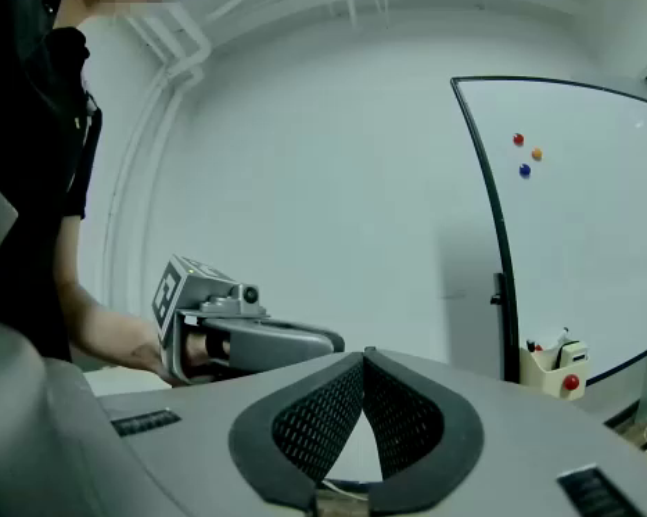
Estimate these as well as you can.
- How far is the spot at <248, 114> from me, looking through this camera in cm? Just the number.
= 127.3
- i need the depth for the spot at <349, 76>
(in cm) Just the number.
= 103.1
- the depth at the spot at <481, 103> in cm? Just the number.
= 36.0
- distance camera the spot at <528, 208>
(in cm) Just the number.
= 31.2
